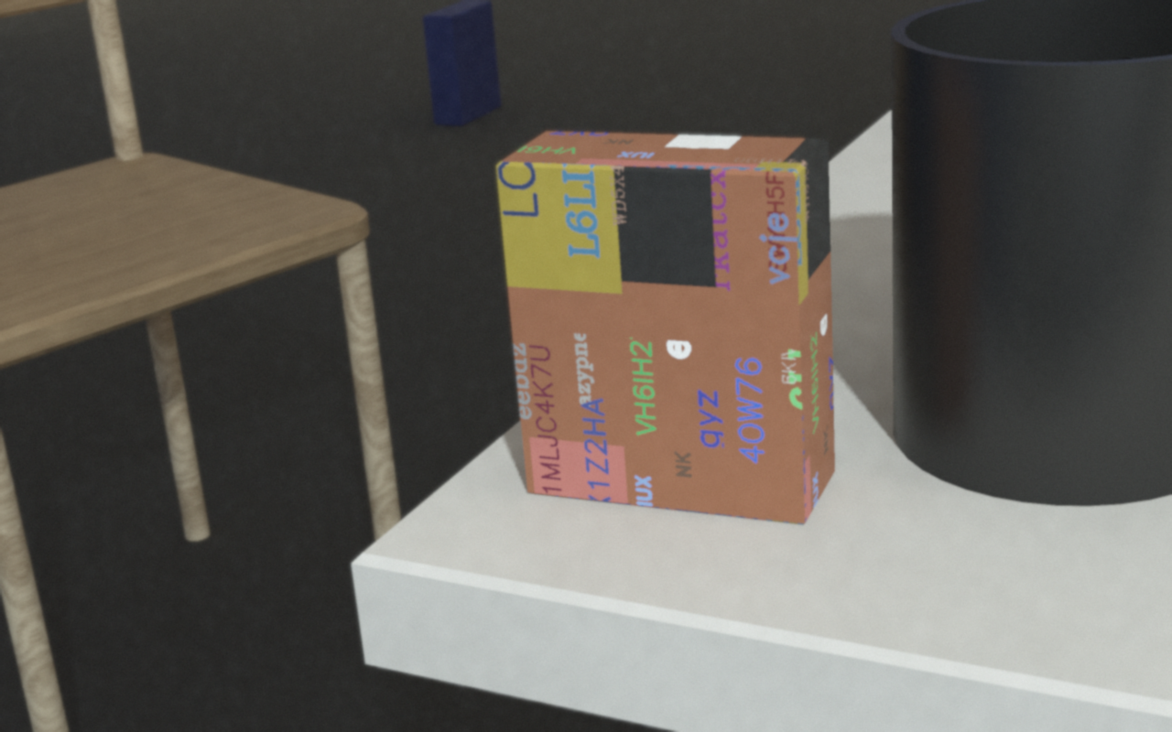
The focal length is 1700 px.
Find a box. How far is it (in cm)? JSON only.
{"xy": [673, 319], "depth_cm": 36.6}
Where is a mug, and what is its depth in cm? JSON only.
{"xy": [1035, 248], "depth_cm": 35.4}
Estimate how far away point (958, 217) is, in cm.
36.2
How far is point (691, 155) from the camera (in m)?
0.361
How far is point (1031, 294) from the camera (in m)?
0.358
